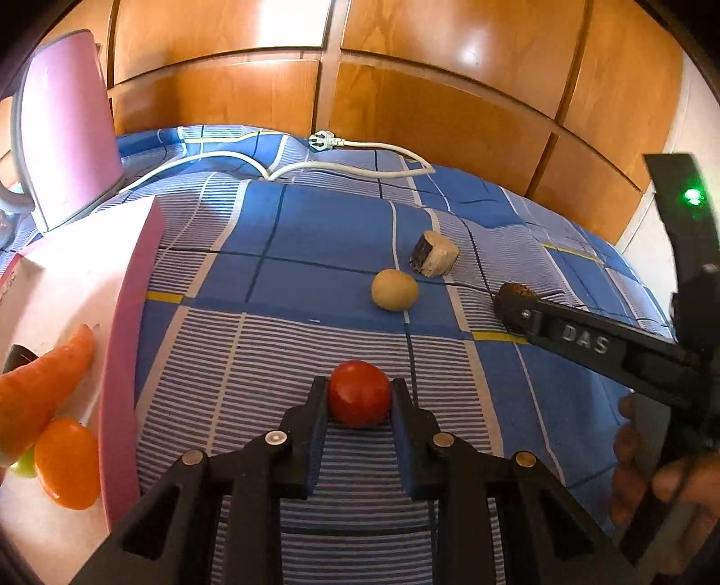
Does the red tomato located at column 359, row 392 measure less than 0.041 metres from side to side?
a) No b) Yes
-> b
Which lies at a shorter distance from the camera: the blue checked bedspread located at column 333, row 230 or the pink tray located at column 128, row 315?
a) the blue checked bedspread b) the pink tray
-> b
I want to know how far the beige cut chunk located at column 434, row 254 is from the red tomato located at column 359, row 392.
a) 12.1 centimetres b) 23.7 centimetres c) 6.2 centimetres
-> a
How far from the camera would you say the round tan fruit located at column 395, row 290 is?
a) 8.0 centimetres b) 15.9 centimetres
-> b
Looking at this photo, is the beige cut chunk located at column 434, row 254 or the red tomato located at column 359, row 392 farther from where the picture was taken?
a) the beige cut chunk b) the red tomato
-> a
